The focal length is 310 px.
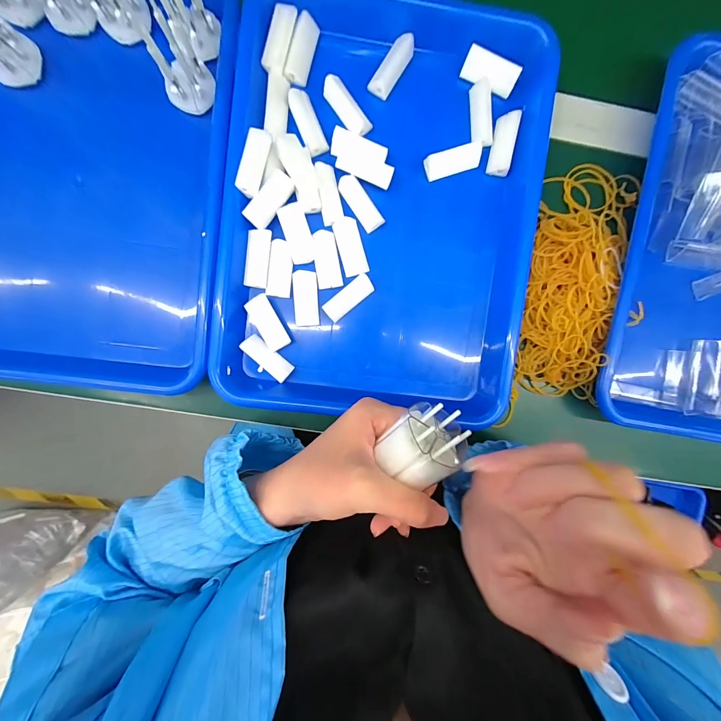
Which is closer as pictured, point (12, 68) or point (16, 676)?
point (16, 676)

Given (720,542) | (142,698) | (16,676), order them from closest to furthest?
(142,698), (16,676), (720,542)

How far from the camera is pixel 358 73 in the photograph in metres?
0.259

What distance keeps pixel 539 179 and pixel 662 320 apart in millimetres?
184

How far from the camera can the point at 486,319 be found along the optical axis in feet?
0.911

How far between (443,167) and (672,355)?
27.9 centimetres

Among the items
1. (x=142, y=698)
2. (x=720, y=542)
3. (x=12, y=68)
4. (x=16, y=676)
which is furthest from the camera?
(x=720, y=542)

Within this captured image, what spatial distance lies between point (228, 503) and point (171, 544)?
0.257 feet

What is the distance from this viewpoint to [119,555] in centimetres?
25.1

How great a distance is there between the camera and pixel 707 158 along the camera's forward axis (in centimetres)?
25.7

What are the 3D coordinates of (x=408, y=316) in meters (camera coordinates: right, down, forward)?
(0.042, -0.039, 0.275)

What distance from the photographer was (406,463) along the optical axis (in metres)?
0.163

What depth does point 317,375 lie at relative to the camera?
0.908ft

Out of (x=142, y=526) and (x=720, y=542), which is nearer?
(x=142, y=526)

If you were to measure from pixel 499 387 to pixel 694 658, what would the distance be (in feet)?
0.707

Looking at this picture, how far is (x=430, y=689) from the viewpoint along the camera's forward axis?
149 mm

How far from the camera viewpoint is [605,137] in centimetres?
28.5

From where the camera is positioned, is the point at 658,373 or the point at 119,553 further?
the point at 658,373

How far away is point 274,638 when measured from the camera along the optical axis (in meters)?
0.149

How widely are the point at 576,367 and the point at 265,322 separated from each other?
0.282m

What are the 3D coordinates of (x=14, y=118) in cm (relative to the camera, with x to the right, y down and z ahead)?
(-29.4, -20.5, 26.2)

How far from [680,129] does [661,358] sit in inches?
7.76

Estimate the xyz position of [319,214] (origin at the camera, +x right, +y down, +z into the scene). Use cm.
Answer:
(-3.4, -12.3, 26.1)
